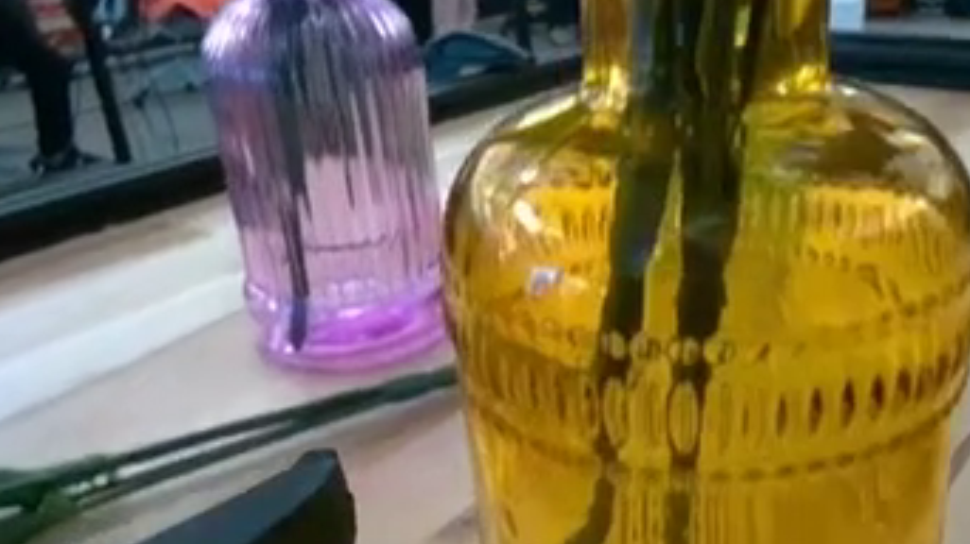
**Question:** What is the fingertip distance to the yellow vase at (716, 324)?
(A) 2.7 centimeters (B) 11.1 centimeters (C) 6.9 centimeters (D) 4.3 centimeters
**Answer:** (A) 2.7 centimeters

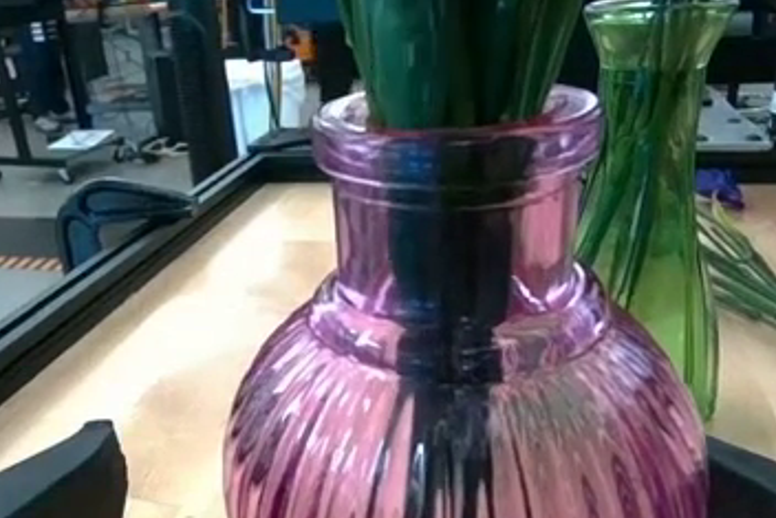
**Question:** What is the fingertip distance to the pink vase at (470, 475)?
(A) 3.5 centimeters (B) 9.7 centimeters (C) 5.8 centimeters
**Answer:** (A) 3.5 centimeters

